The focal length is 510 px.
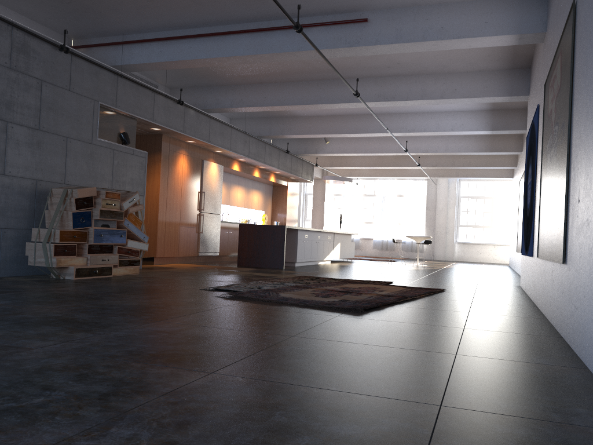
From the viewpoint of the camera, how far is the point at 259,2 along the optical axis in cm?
719

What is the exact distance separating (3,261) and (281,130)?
8491mm

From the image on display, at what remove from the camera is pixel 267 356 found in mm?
2943

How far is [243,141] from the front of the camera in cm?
1303

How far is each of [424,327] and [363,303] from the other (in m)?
1.22

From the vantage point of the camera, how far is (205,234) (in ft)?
40.4

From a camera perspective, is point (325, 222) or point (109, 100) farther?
point (325, 222)

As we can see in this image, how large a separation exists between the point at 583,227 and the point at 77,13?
7791 mm

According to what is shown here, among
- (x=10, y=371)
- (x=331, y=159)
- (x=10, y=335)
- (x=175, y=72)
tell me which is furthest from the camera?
(x=331, y=159)

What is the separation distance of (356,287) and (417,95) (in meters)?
4.52

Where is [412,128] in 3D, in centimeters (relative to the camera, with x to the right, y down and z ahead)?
(234, -264, 1284)

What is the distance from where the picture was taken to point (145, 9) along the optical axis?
24.9ft

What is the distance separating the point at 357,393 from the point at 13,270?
624 cm

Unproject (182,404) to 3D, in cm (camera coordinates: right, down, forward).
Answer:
(-54, 68, 205)

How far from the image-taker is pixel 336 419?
6.41ft

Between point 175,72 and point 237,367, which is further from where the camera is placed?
point 175,72

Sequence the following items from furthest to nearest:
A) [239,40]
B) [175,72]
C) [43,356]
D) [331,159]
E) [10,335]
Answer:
1. [331,159]
2. [175,72]
3. [239,40]
4. [10,335]
5. [43,356]

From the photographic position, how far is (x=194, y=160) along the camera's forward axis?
11802 mm

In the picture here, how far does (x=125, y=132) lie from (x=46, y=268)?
2770mm

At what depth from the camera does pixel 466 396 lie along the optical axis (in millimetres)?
2339

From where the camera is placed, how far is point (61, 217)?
6.96 m

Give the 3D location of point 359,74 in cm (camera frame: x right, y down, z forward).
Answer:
(82, -313, 1010)

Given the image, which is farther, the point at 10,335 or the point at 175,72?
the point at 175,72
